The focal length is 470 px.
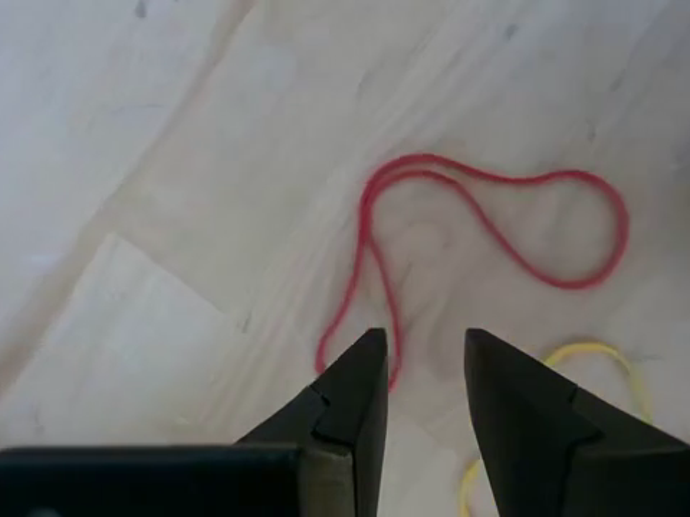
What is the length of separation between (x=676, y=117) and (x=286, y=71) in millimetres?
113

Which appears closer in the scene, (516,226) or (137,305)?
(516,226)

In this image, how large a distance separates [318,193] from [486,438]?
88mm

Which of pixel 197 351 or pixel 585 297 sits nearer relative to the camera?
pixel 585 297

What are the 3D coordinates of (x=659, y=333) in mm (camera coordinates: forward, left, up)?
(136, -97, -23)

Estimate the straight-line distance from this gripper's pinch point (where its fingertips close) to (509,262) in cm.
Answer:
4.9

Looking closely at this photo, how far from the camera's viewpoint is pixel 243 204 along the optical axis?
152 millimetres

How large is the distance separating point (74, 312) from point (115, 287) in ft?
0.064

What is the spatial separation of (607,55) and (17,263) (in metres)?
0.202

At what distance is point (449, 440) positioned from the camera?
155mm

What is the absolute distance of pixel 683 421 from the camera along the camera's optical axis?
139 millimetres

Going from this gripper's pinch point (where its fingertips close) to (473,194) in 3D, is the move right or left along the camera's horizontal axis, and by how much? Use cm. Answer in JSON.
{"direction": "right", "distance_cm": 2.0}

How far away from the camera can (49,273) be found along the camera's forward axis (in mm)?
169

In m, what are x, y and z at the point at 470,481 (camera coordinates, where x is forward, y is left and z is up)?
(0.156, -0.043, -0.077)

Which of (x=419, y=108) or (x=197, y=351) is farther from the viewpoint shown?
(x=197, y=351)

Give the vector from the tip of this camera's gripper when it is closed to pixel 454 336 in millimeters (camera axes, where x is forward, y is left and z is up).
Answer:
(39, -17, -5)

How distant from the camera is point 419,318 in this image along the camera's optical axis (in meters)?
0.149

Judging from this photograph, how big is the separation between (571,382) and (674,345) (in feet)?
0.294

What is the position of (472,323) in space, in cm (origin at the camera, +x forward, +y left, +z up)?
(14.6, -4.1, -2.1)

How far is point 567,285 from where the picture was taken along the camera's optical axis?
13.8cm

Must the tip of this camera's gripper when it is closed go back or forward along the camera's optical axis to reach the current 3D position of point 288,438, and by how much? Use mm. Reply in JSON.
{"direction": "back", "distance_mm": 48}

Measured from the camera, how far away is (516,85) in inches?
5.13

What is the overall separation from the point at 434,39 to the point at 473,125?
27 mm

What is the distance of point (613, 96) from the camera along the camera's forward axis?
0.414 ft

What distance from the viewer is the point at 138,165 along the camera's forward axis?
156mm
